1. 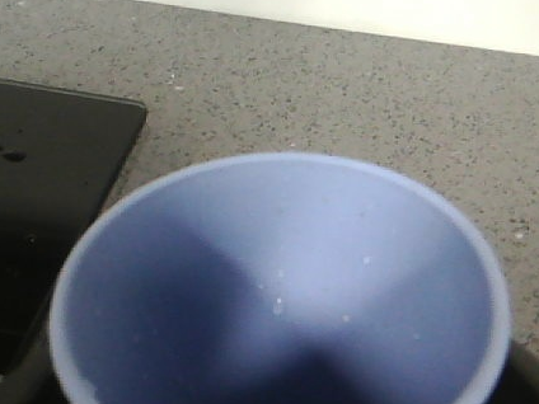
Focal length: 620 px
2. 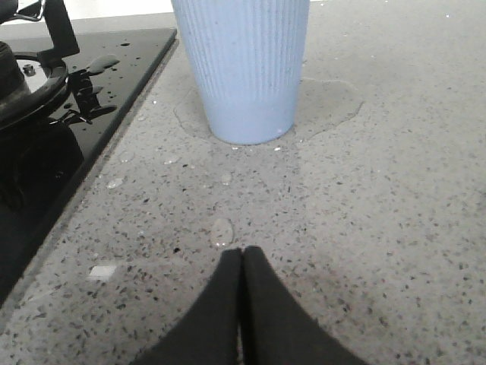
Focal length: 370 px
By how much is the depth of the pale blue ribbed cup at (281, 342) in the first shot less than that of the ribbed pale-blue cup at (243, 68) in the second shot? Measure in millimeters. 43
